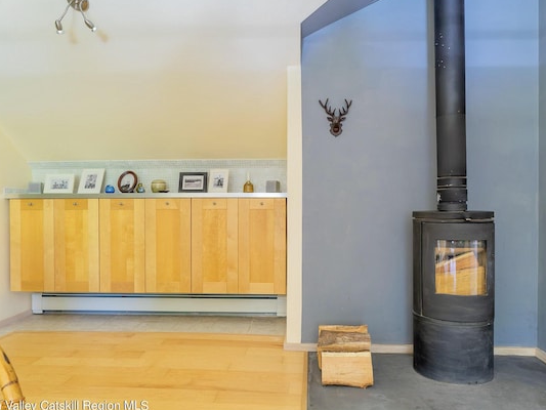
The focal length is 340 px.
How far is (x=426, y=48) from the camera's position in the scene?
235 cm

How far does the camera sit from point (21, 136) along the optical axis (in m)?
3.15

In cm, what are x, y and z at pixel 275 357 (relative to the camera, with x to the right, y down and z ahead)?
(2, 103, 230)

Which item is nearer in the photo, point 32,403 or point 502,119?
point 32,403

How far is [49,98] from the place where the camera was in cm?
288

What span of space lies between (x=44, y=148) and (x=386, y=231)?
315 centimetres

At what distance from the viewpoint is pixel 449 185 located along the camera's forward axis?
6.56 feet

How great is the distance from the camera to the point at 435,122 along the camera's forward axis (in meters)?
2.22

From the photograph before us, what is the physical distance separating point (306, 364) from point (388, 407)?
2.05ft

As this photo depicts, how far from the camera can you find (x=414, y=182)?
92.5 inches

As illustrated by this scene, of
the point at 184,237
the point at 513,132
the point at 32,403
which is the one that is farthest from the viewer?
the point at 184,237

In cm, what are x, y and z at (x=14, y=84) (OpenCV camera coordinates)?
(-203, -95, 277)

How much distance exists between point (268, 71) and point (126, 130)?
1422mm

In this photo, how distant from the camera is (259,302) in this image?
3.19 metres

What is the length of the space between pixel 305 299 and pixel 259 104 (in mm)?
1573

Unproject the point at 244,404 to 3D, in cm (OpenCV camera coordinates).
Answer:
(-14, 102, 175)

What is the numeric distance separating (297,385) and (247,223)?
1.40m

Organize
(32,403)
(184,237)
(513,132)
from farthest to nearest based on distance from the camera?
(184,237) → (513,132) → (32,403)

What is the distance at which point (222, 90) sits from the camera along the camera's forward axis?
2711 mm

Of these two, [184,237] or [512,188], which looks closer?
[512,188]

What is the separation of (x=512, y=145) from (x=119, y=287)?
3290 millimetres

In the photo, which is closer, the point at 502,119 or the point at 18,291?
the point at 502,119

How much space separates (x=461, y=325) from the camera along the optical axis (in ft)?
6.17
